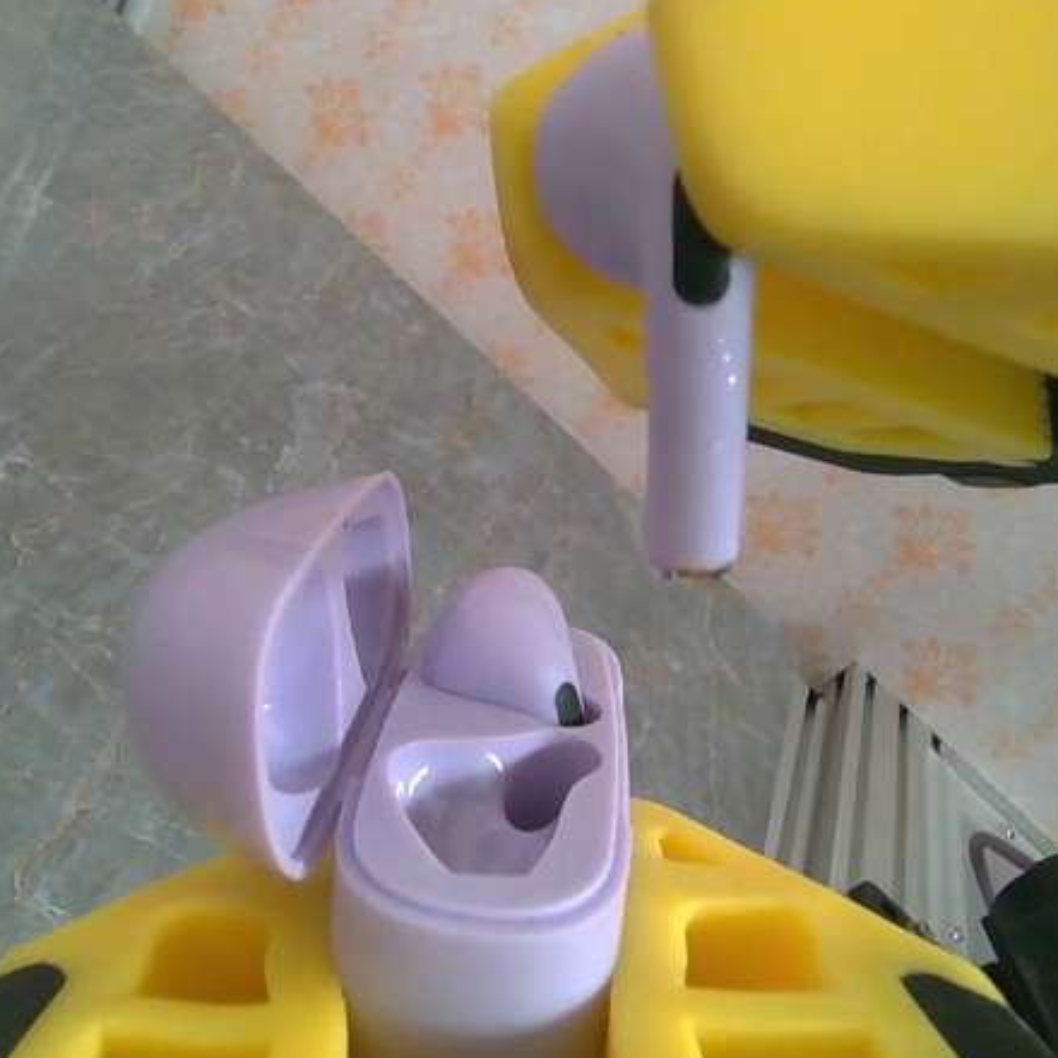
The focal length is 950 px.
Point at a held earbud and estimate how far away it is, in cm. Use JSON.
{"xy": [688, 393], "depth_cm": 5.4}
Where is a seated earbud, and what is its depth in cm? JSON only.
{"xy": [501, 638], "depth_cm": 8.1}
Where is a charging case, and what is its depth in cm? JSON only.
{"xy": [482, 886], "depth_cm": 5.9}
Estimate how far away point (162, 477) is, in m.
0.370
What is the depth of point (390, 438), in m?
0.487
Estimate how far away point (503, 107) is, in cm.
6.5
